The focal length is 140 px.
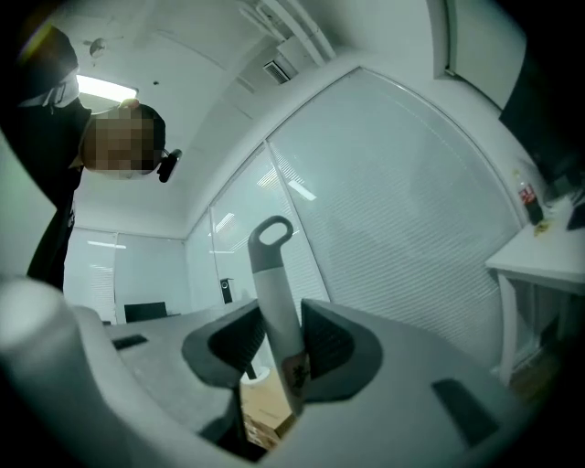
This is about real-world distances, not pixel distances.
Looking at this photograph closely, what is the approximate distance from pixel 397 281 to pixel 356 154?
0.709 m

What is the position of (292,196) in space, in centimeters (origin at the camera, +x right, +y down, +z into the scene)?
(1.1, -26.0, 92.6)

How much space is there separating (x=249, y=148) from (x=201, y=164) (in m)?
1.466

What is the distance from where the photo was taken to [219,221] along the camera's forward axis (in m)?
1.457

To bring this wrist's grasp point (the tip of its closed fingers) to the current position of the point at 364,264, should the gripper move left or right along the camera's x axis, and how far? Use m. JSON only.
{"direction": "right", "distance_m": 0.375}

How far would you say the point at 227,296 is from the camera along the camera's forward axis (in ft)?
3.014

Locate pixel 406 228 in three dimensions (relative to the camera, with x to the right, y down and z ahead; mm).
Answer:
(537, -23, 531)

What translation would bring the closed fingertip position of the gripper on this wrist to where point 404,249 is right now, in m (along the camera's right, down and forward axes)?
(0.532, 0.021, 0.422)

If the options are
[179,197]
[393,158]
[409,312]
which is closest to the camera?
[409,312]

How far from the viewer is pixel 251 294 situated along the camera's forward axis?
1.064 m

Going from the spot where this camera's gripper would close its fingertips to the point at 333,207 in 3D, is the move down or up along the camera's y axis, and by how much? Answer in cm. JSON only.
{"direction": "up", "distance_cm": 20.0}

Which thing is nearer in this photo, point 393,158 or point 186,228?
point 393,158

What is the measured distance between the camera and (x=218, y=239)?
1430mm

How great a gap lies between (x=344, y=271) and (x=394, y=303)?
296 millimetres

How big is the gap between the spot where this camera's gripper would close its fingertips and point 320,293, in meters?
0.725

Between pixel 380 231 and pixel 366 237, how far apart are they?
0.076m

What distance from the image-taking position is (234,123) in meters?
1.575

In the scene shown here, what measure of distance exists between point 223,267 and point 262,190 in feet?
2.861

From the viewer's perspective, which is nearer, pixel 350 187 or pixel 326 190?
pixel 350 187

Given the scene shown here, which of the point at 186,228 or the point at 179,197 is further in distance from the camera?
the point at 179,197

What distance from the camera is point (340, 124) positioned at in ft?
2.454

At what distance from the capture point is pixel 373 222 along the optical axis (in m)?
0.624

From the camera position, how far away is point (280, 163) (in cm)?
102.2

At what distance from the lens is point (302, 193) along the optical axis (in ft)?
2.889

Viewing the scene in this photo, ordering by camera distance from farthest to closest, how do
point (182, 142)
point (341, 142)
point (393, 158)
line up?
1. point (182, 142)
2. point (341, 142)
3. point (393, 158)

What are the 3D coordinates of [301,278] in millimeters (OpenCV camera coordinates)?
(66, 274, 828)

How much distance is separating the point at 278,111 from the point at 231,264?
159.4 centimetres
